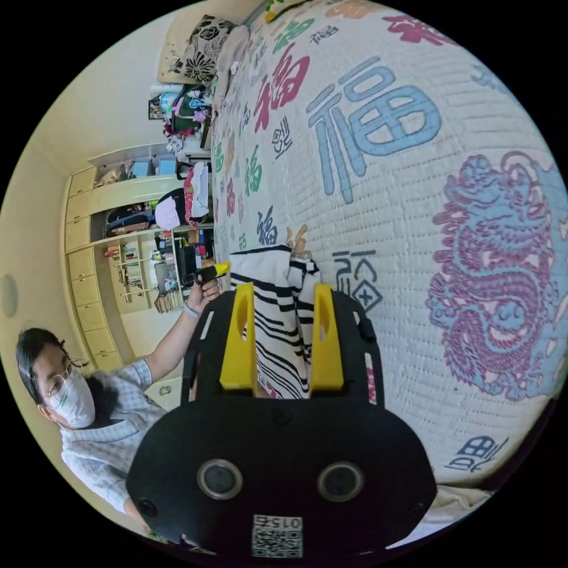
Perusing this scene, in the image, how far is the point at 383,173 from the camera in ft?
0.271

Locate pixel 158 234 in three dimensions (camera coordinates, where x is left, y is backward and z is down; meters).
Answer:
(1.495, -1.571, -0.615)

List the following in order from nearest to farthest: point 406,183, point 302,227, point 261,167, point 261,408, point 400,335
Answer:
point 261,408
point 406,183
point 400,335
point 302,227
point 261,167

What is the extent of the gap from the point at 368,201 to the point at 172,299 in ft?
6.870

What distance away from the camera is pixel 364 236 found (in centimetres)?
10.8

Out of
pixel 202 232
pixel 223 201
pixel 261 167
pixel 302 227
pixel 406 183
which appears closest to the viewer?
pixel 406 183

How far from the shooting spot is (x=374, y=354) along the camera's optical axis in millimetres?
68

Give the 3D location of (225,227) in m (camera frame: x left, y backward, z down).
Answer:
(0.195, -0.500, -0.192)

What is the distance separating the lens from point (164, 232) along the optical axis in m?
1.529

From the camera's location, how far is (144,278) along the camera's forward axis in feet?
5.660

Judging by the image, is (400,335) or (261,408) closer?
(261,408)

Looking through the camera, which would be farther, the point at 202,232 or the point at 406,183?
the point at 202,232

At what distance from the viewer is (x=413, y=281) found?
83mm

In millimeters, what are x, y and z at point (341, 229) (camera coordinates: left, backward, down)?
(-45, -125, -46)

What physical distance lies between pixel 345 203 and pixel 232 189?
1.202 feet

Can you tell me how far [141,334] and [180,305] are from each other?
97.4cm

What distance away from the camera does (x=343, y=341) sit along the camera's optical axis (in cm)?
7.5

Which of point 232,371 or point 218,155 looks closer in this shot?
point 232,371

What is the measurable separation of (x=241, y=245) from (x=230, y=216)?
0.128 m

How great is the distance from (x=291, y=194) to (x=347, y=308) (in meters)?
0.142

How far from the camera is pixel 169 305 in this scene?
1.649 metres

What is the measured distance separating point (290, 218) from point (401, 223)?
12.4 cm

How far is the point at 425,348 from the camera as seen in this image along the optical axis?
0.259 ft
